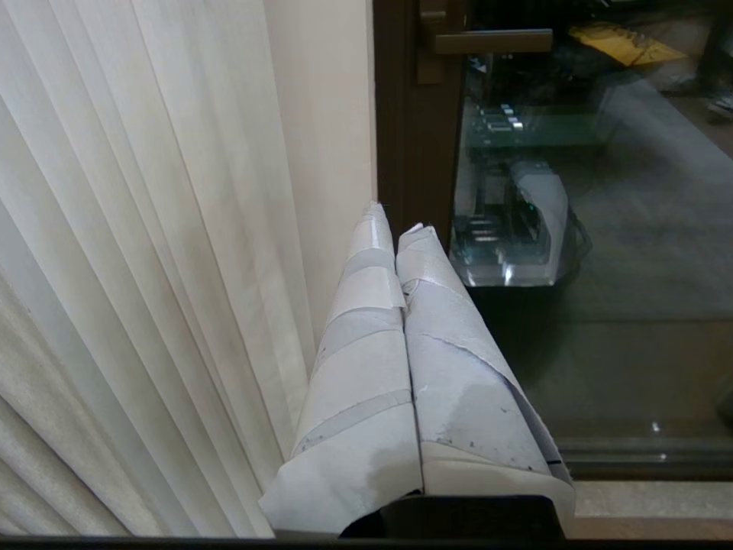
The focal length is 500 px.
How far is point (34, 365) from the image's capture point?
0.495 metres

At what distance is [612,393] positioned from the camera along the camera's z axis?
101.6 cm

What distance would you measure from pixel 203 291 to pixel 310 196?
158 mm

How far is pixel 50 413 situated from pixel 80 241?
0.788 feet

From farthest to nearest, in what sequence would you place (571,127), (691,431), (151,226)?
(691,431) > (571,127) > (151,226)

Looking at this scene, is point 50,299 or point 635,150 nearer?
point 50,299

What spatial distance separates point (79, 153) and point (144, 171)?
5.9 centimetres

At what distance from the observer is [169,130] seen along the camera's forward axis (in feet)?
1.416

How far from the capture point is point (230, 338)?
0.509 m

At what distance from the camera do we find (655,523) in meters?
1.121

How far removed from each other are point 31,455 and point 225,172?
0.441 metres

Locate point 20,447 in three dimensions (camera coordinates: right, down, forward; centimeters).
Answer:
(-40.1, 20.0, 55.5)

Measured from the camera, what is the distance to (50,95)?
407 millimetres

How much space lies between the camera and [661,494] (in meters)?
1.162

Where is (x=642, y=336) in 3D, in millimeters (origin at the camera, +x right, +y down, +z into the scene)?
(497, 112, 893)

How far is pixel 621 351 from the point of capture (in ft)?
3.021

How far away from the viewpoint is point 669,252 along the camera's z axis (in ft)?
2.491

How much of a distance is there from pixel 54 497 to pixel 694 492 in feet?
4.337

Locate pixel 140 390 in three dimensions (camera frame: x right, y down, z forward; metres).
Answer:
(-0.256, 0.133, 0.551)

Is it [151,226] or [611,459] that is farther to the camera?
[611,459]

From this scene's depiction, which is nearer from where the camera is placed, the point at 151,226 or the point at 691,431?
the point at 151,226

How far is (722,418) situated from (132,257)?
1218 mm

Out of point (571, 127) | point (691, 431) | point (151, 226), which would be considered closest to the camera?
point (151, 226)
